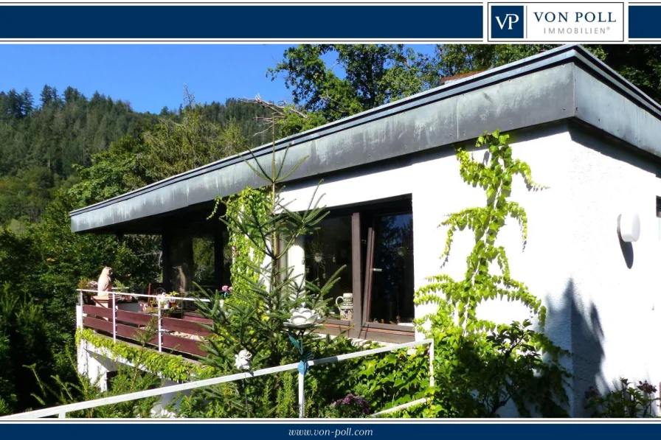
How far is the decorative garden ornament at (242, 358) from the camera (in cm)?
432.0
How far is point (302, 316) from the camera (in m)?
4.234
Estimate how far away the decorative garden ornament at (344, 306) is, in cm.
702.7
